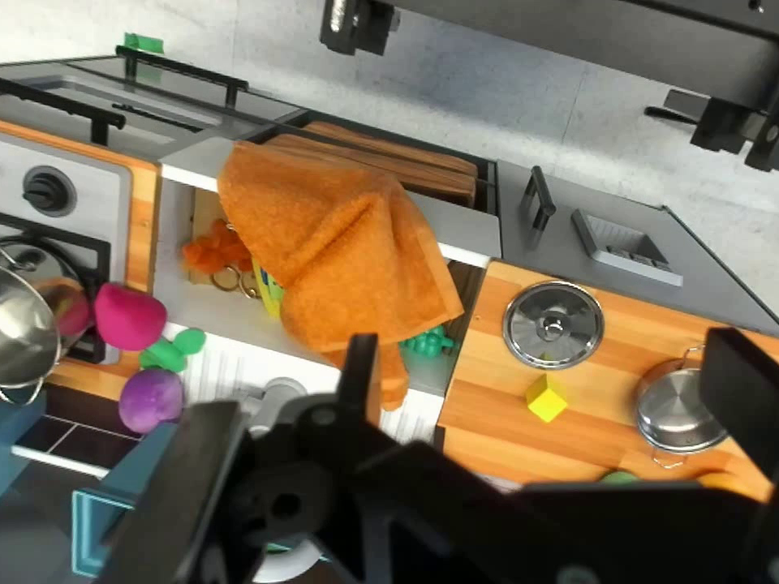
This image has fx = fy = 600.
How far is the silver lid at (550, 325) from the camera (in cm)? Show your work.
Real size ≈ 9.9 cm
Edges: (503, 334), (603, 317)
Size in the image = √((603 − 503)² + (334 − 317)²) = 101 px
Distance from the camera = focal length × real size ÷ size in the image = 600 × 9.9 ÷ 101 = 58.8 cm
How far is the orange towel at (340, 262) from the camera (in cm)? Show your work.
Real size ≈ 15.2 cm
Edges: (285, 292), (424, 219)
Size in the image = √((424 − 285)² + (292 − 219)²) = 157 px
Distance from the camera = focal length × real size ÷ size in the image = 600 × 15.2 ÷ 157 = 58.1 cm
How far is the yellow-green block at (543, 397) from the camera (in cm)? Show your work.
Real size ≈ 3.8 cm
Edges: (531, 385), (559, 413)
Size in the image = √((559 − 531)² + (413 − 385)²) = 40 px
Distance from the camera = focal length × real size ÷ size in the image = 600 × 3.8 ÷ 40 = 57.0 cm
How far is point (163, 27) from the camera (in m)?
1.087
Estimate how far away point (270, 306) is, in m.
0.692
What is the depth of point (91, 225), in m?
0.582
